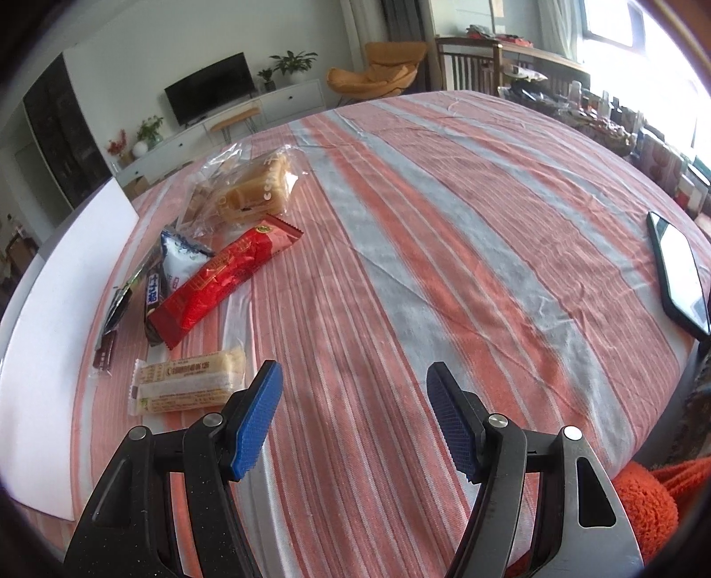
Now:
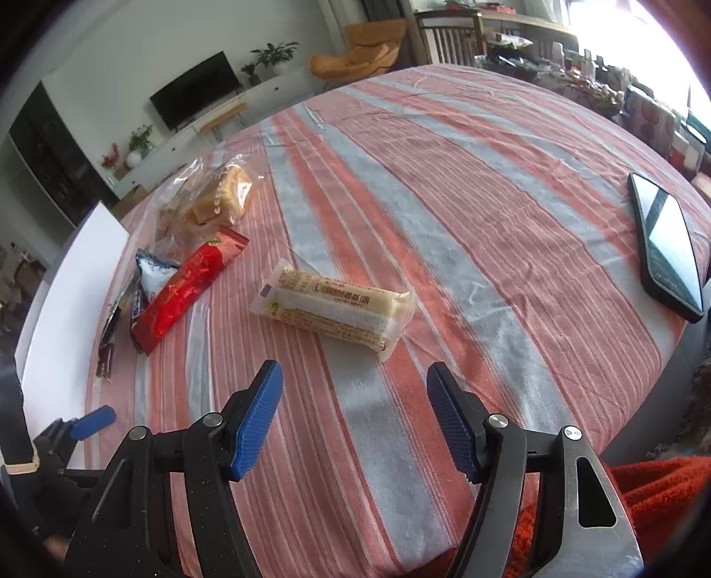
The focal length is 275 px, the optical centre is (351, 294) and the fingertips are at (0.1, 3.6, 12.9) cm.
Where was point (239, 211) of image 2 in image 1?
[286, 202]
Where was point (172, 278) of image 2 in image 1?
[210, 263]
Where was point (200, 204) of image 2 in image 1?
[243, 187]
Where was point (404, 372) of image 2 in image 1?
[491, 377]
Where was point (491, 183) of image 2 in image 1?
[539, 209]
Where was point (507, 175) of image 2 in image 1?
[551, 204]
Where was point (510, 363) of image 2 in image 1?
[577, 368]
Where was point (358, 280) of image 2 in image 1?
[434, 286]
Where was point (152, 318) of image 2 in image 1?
[180, 305]
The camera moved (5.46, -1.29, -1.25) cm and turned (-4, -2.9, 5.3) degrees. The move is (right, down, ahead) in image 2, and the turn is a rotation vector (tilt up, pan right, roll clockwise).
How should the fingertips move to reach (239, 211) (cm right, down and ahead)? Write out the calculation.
Match in image 1: (286, 202)
Lens distortion: too large to triangulate
Depth ~ 24.8 cm
Right of the camera ~ -11.1 cm
Down from the camera ~ -8.2 cm
Offset = (right, down, depth) - fingertips = (-11.1, -8.2, 24.8) - (0.1, 3.6, 12.9) = (-11.2, -11.8, 11.9) cm
Between the fingers? no
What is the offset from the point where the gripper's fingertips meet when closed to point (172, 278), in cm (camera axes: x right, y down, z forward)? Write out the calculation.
Match in image 1: (210, 263)
Lens distortion: too large to triangulate
Depth ~ 19.3 cm
Right of the camera ~ -14.9 cm
Down from the camera ~ -1.3 cm
Offset = (right, down, depth) - fingertips = (-14.9, -1.3, 19.3) - (0.1, 3.6, 12.9) = (-15.0, -4.9, 6.4) cm
Between the fingers? no
